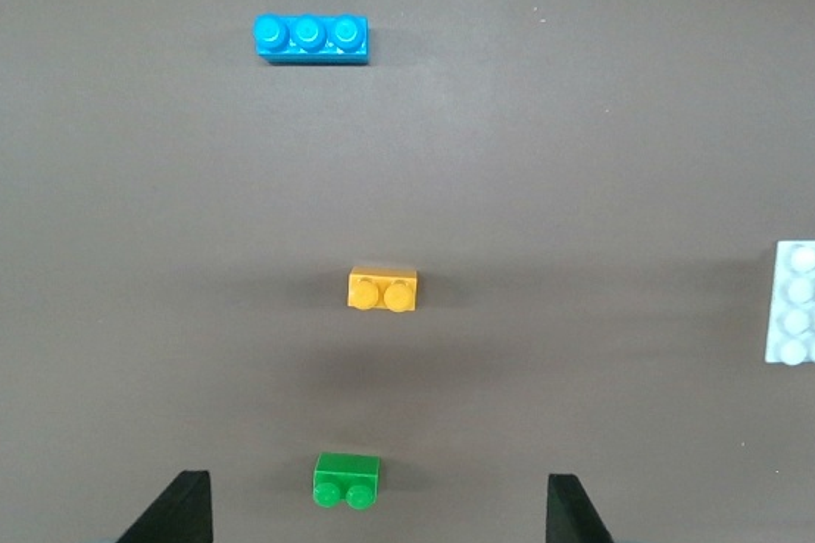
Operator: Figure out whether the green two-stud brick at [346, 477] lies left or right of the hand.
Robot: left
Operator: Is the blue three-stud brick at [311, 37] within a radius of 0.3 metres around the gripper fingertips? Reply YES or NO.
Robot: NO
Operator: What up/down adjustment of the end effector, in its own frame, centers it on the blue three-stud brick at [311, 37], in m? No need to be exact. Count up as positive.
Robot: 0.23
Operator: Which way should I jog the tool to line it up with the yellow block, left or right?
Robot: left
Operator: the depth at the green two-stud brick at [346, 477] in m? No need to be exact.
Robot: 0.56
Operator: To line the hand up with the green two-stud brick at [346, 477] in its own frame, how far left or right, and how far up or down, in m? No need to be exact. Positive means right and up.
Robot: [-0.06, -0.18]
